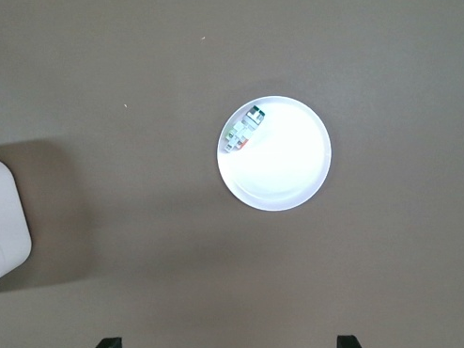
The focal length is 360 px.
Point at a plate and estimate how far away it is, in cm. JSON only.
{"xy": [280, 167], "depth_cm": 60.4}
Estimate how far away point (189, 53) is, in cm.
57.9
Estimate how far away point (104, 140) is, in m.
0.61
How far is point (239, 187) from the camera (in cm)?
60.8
